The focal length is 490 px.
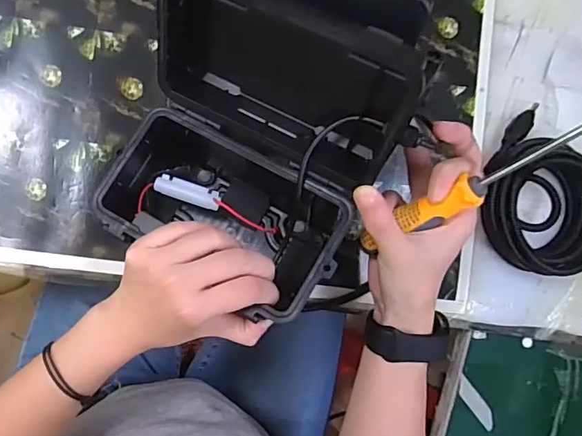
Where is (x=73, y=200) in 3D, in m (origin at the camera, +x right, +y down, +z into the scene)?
(-0.198, -0.016, 0.413)

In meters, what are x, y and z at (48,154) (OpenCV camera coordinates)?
(-0.219, -0.057, 0.408)

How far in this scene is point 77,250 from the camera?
1.340ft

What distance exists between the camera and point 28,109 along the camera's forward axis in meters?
0.41

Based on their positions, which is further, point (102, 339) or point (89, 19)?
point (89, 19)

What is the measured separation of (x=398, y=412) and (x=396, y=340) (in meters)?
0.06

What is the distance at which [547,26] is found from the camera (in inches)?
21.16

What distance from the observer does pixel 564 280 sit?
0.51 m

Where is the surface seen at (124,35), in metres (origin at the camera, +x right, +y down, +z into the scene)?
(-0.155, -0.166, 0.433)

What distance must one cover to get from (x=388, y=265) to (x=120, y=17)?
320 mm

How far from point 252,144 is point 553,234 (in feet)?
1.03

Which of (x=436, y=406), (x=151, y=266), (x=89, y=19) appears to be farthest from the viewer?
(x=436, y=406)

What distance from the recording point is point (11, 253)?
39.4 centimetres

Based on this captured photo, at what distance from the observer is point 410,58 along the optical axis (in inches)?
12.24

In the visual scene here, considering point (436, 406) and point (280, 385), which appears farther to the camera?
point (280, 385)

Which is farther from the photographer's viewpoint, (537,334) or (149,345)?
(537,334)

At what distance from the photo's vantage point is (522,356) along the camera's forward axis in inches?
20.07

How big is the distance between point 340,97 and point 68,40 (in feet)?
0.83

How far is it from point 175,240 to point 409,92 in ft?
0.57

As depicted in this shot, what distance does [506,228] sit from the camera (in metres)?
0.47

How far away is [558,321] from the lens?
1.656 ft

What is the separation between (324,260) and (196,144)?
16.9 cm

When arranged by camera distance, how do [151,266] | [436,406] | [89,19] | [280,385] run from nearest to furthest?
[151,266] → [89,19] → [436,406] → [280,385]
